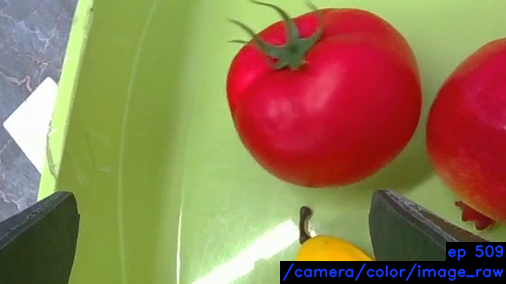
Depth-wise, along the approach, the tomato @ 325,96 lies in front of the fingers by 51 mm.
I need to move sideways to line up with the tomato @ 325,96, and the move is 38 mm to the right.
